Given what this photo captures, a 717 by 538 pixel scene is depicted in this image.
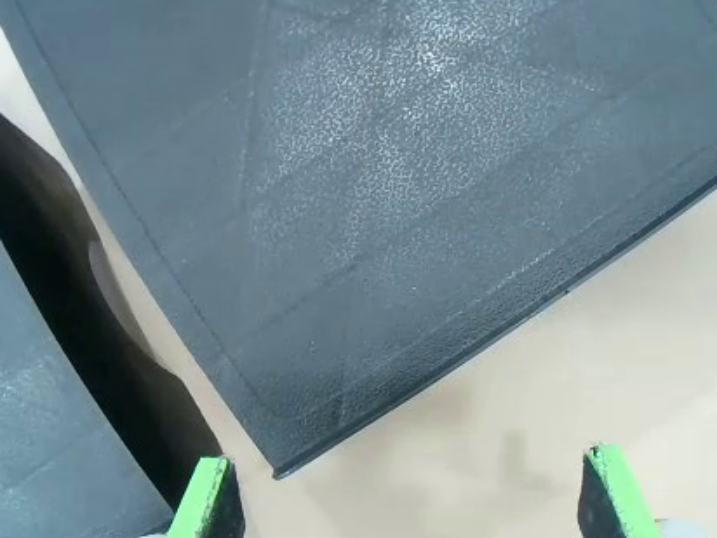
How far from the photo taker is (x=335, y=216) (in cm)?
18.6

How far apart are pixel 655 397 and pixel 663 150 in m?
0.103

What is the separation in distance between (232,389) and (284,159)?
72 mm

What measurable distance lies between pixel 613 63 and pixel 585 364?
11.6 centimetres

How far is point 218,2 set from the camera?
0.183 m

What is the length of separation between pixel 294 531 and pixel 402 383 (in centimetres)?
10.3

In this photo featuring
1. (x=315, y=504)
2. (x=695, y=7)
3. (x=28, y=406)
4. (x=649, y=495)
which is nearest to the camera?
(x=695, y=7)

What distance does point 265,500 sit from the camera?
0.820ft

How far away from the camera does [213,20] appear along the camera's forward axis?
18.4 cm

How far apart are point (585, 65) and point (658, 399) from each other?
0.133 meters

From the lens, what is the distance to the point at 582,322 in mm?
236

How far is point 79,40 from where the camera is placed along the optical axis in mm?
186

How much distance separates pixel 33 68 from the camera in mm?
187

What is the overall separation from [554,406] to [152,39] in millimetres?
197

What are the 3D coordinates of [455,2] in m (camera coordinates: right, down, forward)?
(0.029, -0.082, 0.179)

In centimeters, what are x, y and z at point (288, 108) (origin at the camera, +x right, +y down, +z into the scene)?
(-2.1, -4.8, 18.5)

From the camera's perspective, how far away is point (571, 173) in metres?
0.181

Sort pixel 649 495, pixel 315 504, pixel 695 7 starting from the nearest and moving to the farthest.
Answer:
pixel 695 7 < pixel 649 495 < pixel 315 504

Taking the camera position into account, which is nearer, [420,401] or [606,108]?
[606,108]

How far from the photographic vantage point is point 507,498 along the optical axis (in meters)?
0.231

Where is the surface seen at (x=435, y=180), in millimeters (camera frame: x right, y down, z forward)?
(23, -26, 184)

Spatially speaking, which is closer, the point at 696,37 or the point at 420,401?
the point at 696,37

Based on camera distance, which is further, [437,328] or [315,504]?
[315,504]
